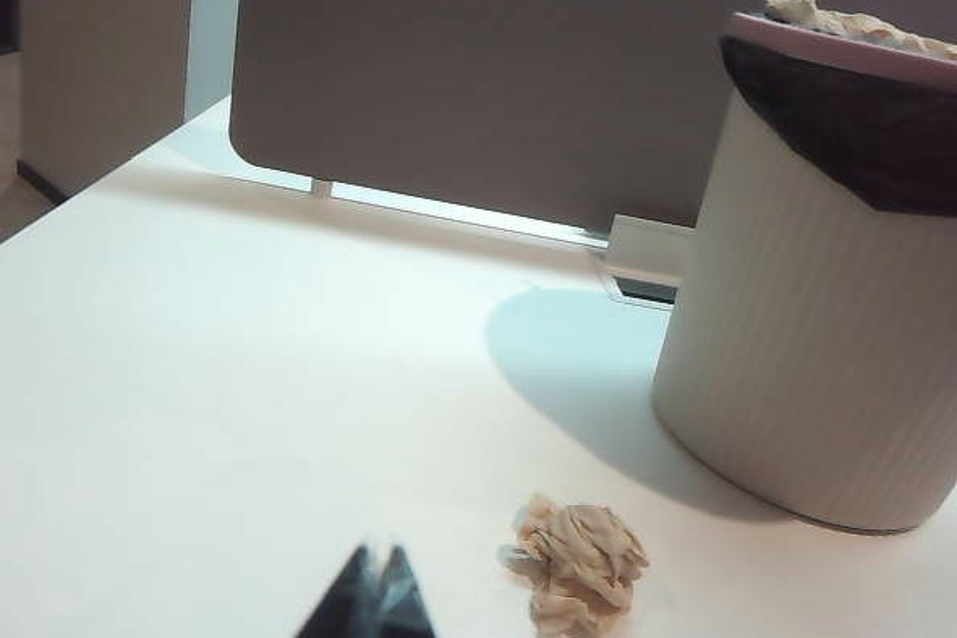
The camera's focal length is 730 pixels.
**Question:** The can at <813, 310> right of the gripper?
1: Yes 2: No
**Answer:** 1

**Question:** Relative to my fingertips, how far to the side is the wad at <577, 567>?
1: left: 6.3 cm 2: right: 6.3 cm
**Answer:** 2

**Question:** How much more must the gripper move forward for its fingers to be level with the can at <813, 310>?
1: 27.6 cm 2: 13.5 cm
**Answer:** 1

**Question:** find the forward offset of the wad at <577, 567> from the fingertips along the gripper's pointing direction
1: 16.2 cm 2: 10.6 cm 3: 24.9 cm 4: 6.9 cm
**Answer:** 1

